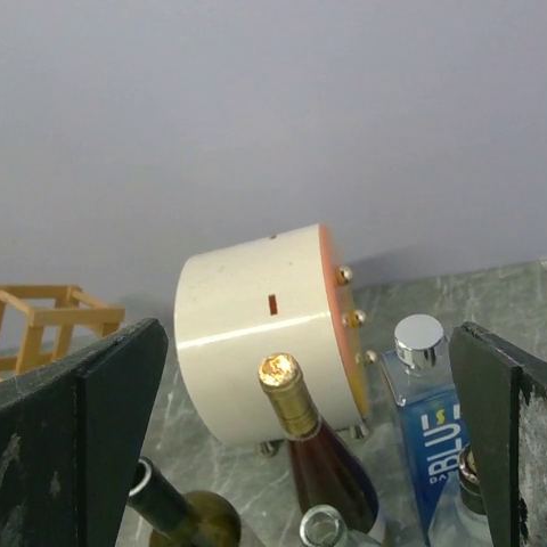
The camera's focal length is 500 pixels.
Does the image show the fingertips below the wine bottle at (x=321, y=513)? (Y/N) N
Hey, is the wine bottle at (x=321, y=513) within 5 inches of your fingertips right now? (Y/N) N
